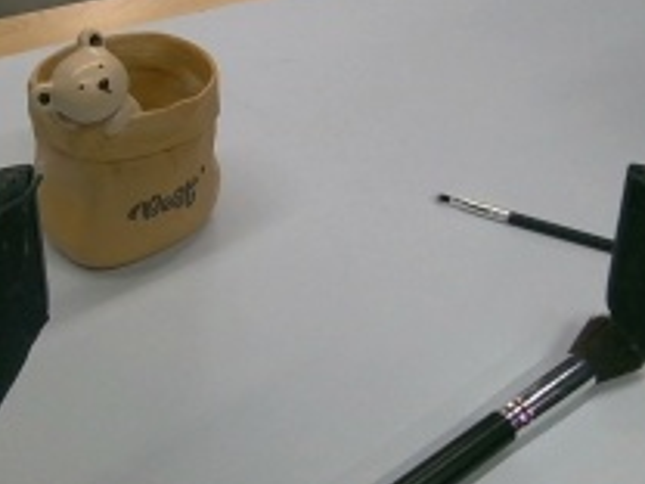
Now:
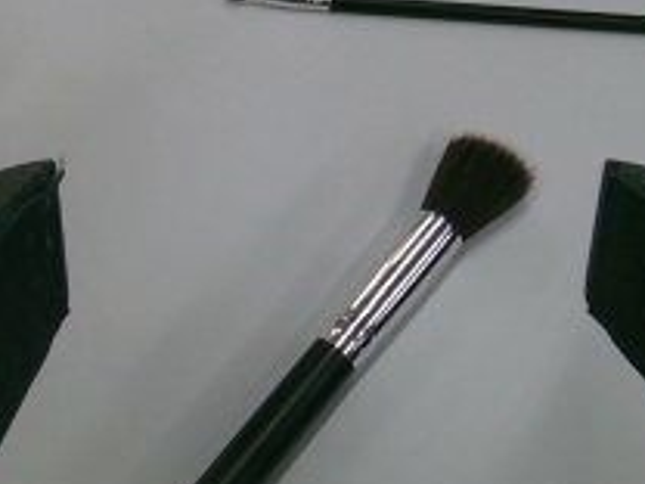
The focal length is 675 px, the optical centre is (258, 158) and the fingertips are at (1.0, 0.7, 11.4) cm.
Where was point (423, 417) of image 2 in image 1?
out of view
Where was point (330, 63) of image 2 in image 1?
[505, 254]
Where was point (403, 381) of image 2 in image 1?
[546, 462]
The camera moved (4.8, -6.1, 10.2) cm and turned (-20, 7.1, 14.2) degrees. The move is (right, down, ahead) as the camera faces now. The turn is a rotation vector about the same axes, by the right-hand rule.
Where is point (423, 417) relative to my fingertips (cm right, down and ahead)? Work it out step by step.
Same point in image 1: out of view, so can't triangulate
Depth ≈ 16.2 cm
Right of the camera = (x - centre x) * depth / focal length = (423 - 258) * 16.2 / 675 = 4.0 cm
Down from the camera = (y - centre y) * depth / focal length = (417 - 158) * 16.2 / 675 = 6.2 cm
Offset = (right, down, depth) - fingertips = (4.0, 6.2, 16.2) - (1.0, 0.7, 11.4) = (3.0, 5.5, 4.8) cm
Between the fingers? no
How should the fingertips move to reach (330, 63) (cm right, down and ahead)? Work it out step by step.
Same point in image 1: (505, 254)
Lens distortion: small
With the camera's turn undone = (505, 254) rotated by (20, -7.1, -14.2) degrees = (405, -35)
Shift in y = -35 - 63 = -98 px
Pixels from centre = -35 - 158 = -193 px
Depth = (focal length * move down - pixels from centre * move ahead) / shift = (675 * (-6.1) - (-193) * 10.2) / (-98) = (-4117.5 - (-1968.6)) / (-98) = -2148.9 / (-98) = 21.9 cm
Right of the camera = (x - centre x) * depth / focal length = (330 - 258) * 21.9 / 675 = 2.3 cm
Down from the camera = (y - centre y) * depth / focal length = (63 - 158) * 21.9 / 675 = -3.1 cm
Offset = (right, down, depth) - fingertips = (2.3, -3.1, 21.9) - (1.0, 0.7, 11.4) = (1.3, -3.8, 10.5) cm
Between the fingers? no
